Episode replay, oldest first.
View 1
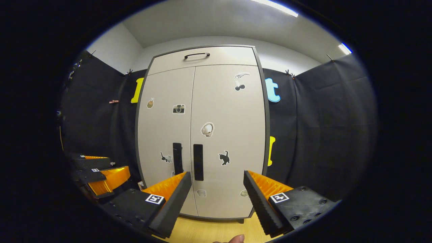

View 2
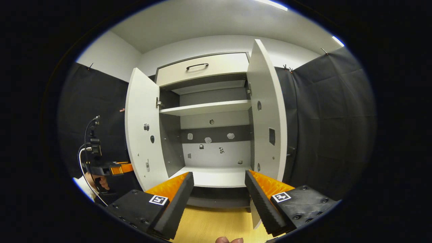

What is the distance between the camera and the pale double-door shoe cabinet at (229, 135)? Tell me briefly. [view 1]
The depth is 0.326 m.
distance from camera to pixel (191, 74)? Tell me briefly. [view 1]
About 0.351 m.
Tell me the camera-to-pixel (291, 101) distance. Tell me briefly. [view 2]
I'd estimate 0.848 m.
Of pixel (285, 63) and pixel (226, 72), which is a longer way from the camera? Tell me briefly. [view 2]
Pixel (285, 63) is deeper.
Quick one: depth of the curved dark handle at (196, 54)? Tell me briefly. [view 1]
Its depth is about 0.354 m.
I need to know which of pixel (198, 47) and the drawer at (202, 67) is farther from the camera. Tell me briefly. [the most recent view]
It would be pixel (198, 47).
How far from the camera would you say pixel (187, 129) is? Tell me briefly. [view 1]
0.347 m or so.
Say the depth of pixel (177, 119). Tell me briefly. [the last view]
The depth is 0.711 m.
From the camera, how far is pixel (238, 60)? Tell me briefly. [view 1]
Maybe 0.333 m.
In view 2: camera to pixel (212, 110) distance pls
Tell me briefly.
The camera is 0.616 m from pixel (212, 110).
